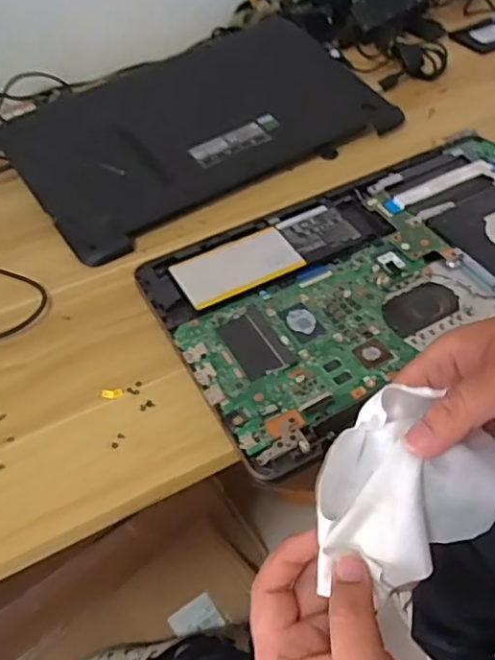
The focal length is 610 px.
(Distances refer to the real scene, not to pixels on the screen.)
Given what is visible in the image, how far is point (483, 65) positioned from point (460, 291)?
1.314 feet

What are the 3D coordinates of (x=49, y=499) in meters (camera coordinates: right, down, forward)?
(-0.130, 0.116, 0.426)

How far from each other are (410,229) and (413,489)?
296 millimetres

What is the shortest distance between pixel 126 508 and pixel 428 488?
217 mm

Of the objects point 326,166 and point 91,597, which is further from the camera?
point 91,597

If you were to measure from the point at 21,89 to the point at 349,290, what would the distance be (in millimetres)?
531

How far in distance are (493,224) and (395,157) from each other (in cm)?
17.4

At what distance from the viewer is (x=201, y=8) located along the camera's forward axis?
0.837 m

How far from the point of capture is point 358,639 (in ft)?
0.857

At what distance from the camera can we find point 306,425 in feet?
1.339

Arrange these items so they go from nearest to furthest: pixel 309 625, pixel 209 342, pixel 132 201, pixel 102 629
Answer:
pixel 309 625 → pixel 209 342 → pixel 132 201 → pixel 102 629

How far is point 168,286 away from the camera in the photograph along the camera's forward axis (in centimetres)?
52.5

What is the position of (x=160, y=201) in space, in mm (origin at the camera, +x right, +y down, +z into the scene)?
(-76, -118, 608)

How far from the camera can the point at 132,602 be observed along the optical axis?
100.0cm

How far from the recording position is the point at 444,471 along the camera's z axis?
28.7 centimetres

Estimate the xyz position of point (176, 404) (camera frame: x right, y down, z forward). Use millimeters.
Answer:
(-49, 57, 458)

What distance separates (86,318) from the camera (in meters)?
0.540

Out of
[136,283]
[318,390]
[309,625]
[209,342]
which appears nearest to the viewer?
[309,625]

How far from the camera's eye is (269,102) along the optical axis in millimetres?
668

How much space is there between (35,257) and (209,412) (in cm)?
25.4

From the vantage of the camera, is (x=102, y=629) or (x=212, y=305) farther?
(x=102, y=629)

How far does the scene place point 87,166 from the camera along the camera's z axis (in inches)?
25.01

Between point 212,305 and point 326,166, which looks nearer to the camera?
point 212,305
